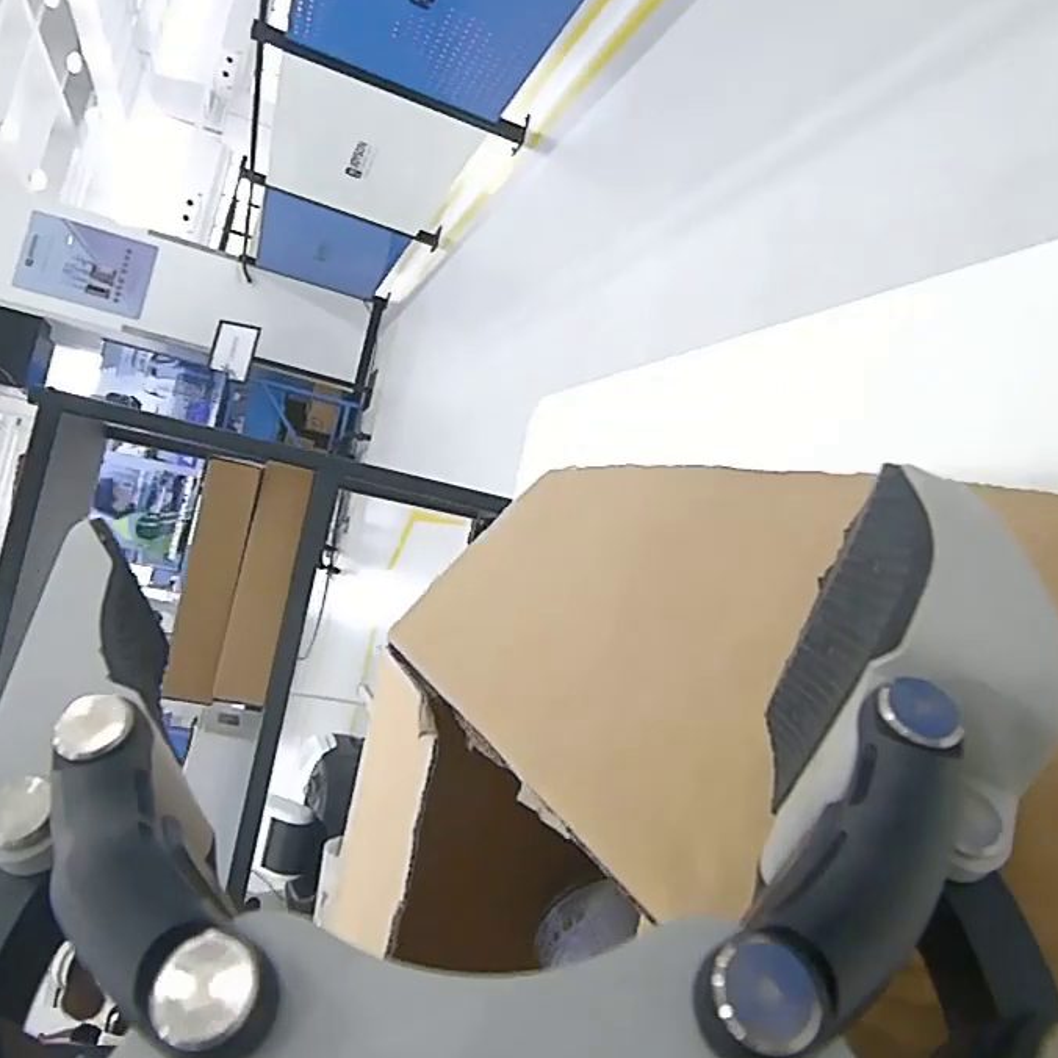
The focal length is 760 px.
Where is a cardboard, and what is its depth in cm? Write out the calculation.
Location: (229, 493)
Edges: (184, 699), (236, 462)
Apparent size = √((236 - 184)² + (699 - 462)²) = 243 px
Actual size ≈ 27.9 cm
Distance from the camera = focal length × actual size / apparent size = 760 × 27.9 / 243 = 87.3 cm
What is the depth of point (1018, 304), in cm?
26.7
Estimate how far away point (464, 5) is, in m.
2.147
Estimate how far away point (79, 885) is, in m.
0.066
